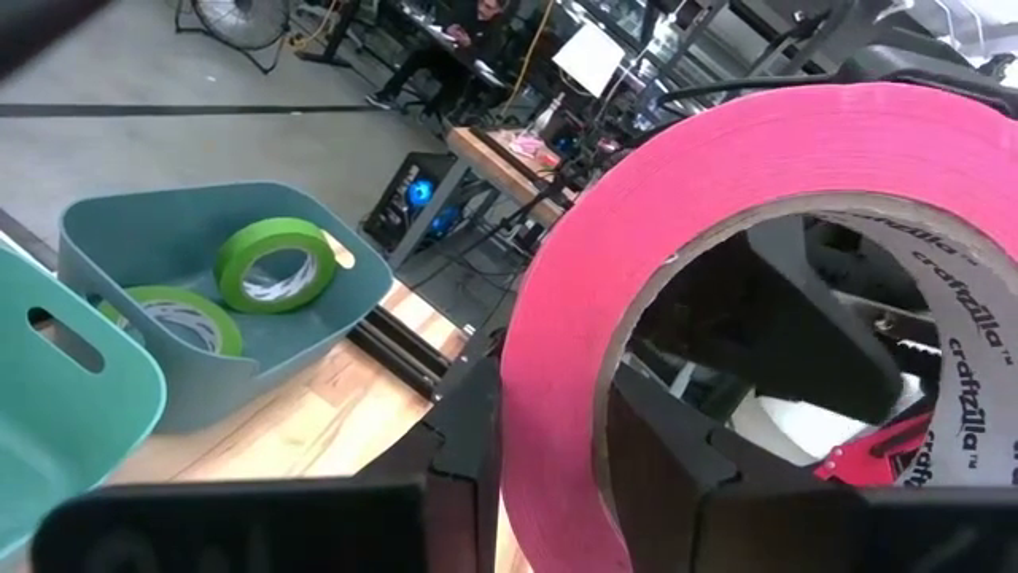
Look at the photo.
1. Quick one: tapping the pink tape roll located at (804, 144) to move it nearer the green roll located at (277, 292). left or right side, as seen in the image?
right
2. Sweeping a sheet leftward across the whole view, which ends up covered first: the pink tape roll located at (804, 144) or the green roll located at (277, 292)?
the pink tape roll
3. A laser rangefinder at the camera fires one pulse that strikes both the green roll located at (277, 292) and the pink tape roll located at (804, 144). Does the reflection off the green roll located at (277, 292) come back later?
yes
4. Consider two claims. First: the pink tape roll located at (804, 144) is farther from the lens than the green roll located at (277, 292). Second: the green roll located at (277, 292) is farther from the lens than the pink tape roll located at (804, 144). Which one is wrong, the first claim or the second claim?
the first claim
